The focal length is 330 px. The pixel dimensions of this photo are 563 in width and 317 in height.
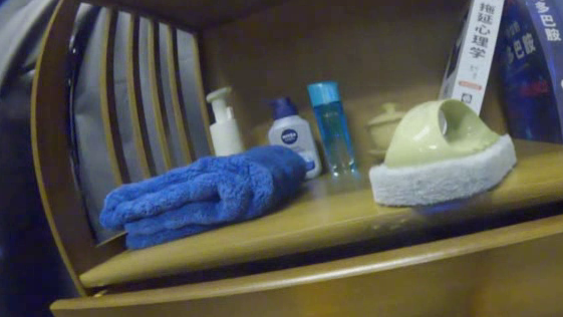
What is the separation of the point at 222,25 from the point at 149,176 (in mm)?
351

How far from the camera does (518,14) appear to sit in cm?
26.9

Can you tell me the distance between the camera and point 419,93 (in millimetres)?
461

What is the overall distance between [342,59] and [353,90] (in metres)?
0.063

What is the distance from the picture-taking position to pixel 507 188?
14.0cm

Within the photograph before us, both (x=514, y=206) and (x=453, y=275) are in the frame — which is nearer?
(x=453, y=275)

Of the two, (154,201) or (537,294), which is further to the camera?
(154,201)

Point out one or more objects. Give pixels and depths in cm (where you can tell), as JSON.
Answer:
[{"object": "dark cap", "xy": [283, 108], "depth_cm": 46.7}, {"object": "clear blue bottle", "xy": [333, 123]}, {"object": "white pump bottle", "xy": [224, 123], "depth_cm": 48.5}]

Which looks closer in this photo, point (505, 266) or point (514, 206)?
point (505, 266)

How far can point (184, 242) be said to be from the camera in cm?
24.8

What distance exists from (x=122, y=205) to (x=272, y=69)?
1.144 feet

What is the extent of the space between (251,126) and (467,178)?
1.439 ft

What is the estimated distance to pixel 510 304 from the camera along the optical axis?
100 mm

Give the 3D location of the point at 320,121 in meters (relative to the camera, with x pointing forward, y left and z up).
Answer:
(0.429, -0.048, 0.055)

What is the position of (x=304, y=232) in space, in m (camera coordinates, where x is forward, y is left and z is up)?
(0.174, -0.012, -0.045)

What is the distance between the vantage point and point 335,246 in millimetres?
166

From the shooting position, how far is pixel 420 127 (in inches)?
6.47

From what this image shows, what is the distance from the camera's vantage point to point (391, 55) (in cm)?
47.4
